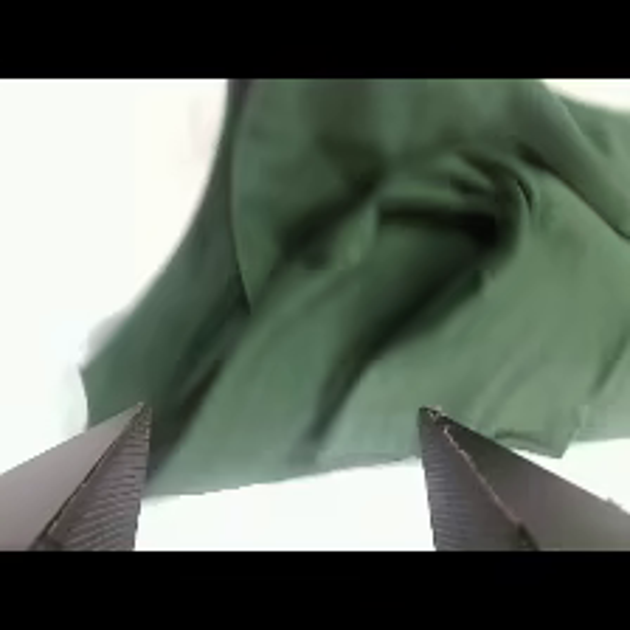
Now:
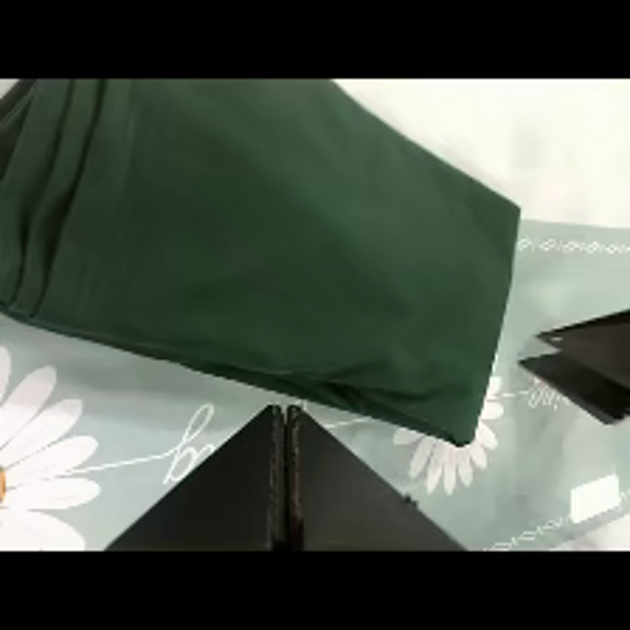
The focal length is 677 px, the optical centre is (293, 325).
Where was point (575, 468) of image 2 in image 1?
out of view
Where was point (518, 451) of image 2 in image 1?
out of view
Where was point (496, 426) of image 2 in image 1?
out of view
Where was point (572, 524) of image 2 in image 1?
out of view
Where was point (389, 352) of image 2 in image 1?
out of view
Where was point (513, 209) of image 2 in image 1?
out of view
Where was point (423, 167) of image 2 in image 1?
out of view
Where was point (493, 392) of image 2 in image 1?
out of view
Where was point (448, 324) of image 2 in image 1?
out of view
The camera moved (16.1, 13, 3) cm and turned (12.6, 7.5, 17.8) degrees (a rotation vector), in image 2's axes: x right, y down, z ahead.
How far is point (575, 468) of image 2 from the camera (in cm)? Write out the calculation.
Match in image 1: out of view, so can't triangulate
Estimated depth ≈ 56.5 cm
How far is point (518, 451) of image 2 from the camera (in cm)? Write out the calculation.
Match in image 1: out of view, so can't triangulate
Estimated depth ≈ 51.5 cm
